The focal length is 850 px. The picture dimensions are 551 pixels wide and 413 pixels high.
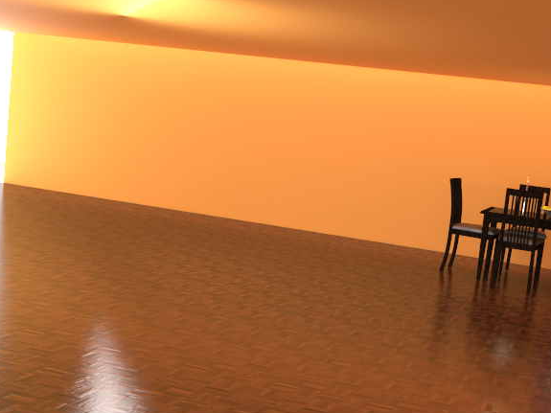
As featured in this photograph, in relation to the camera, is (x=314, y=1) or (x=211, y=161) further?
(x=211, y=161)

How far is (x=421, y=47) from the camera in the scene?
5.80 metres

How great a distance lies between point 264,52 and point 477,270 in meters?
2.82

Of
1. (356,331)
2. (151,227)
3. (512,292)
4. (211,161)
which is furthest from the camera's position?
(211,161)

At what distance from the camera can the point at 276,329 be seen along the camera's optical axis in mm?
4551

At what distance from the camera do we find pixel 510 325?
5.28 meters

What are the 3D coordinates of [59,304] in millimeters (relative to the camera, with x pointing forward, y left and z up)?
(4613, 1144, -523)

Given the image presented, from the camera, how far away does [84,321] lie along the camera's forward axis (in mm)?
4309

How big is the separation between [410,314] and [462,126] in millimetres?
3526

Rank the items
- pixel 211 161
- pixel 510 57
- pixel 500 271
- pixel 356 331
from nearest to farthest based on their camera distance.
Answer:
pixel 356 331 < pixel 510 57 < pixel 500 271 < pixel 211 161

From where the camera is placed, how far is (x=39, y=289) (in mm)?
4907

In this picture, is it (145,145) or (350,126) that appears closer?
(350,126)

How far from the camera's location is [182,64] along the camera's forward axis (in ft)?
30.8

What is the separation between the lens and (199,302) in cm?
501

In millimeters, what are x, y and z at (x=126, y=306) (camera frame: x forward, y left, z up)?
(4727, 817, -549)

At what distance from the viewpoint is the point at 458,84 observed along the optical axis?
8.32 meters

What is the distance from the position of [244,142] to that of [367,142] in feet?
4.45

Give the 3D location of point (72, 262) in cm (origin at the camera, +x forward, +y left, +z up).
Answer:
(584, 136, -38)

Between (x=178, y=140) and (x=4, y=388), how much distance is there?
6.39 meters

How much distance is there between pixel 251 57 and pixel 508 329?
488 centimetres

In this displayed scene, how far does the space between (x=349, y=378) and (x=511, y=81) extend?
4743mm

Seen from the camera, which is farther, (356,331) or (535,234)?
(535,234)

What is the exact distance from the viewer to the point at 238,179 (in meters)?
9.22
